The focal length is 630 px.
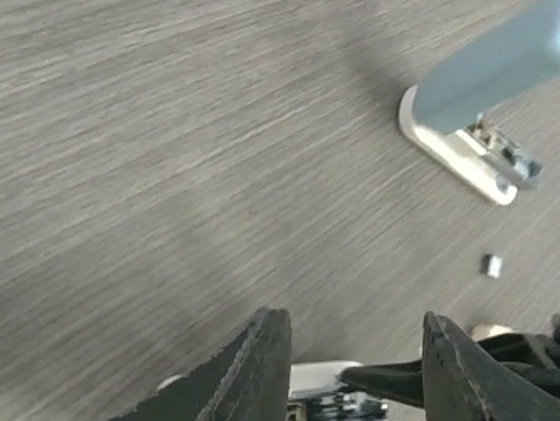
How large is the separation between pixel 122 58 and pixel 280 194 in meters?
0.08

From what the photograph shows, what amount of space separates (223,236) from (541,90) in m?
0.27

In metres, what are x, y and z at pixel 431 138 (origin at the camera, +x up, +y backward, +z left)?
(0.037, -0.318, -0.078)

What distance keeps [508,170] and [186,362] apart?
0.671 ft

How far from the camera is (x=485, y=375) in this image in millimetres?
96

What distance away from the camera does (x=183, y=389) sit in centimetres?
9.6

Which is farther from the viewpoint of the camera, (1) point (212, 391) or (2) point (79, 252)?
(2) point (79, 252)

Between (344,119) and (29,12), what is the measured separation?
0.14 m

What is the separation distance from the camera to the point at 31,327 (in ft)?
0.68

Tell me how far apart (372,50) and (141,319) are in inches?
6.69

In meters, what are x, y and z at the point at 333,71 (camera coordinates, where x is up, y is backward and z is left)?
(0.064, -0.293, -0.025)

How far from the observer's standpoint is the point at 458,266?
1.138ft

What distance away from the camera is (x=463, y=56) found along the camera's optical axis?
10.37 inches

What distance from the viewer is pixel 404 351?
31.6cm

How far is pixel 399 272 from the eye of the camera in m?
0.32

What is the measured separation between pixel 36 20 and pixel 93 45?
0.02m

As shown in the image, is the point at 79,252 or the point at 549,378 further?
the point at 79,252

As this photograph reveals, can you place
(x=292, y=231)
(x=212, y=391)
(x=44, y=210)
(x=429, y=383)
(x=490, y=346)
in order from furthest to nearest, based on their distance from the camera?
(x=292, y=231) > (x=490, y=346) > (x=44, y=210) > (x=429, y=383) > (x=212, y=391)

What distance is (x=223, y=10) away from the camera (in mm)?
258

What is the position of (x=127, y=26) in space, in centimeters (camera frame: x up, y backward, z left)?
(6.4, -23.3, 5.2)

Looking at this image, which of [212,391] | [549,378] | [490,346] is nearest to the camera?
[212,391]

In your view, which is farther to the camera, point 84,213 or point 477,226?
point 477,226

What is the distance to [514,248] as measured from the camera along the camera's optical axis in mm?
385
